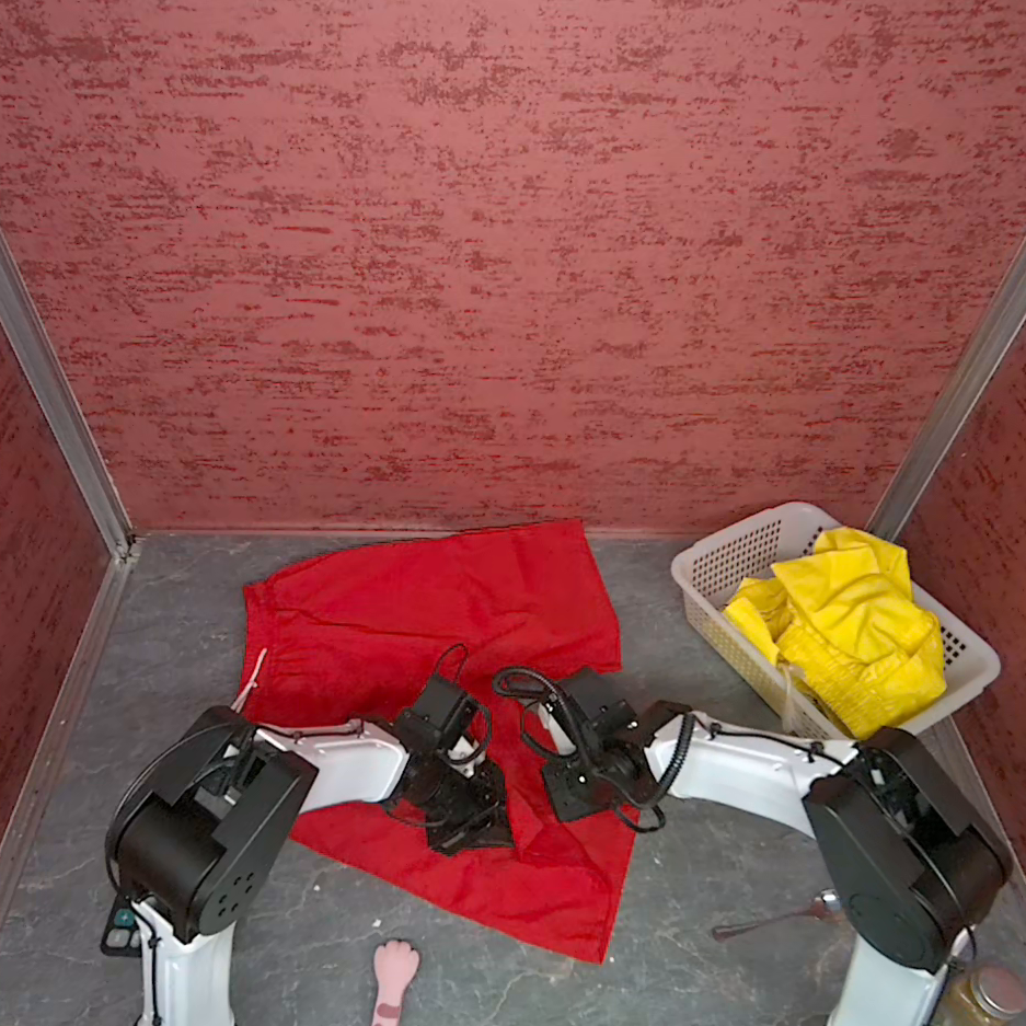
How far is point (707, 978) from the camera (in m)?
0.830
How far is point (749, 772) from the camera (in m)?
0.592
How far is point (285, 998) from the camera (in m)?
0.814
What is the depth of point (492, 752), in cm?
95.1
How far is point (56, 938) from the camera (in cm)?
85.1
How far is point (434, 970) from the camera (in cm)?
83.2
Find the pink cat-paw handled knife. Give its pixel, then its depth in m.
(395, 964), 0.813 m
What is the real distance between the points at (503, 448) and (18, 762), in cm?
76.5
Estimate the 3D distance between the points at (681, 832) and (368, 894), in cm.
37.1
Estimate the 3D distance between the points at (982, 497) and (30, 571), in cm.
125.0
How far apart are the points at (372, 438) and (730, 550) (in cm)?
53.2
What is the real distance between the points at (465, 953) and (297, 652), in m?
0.446
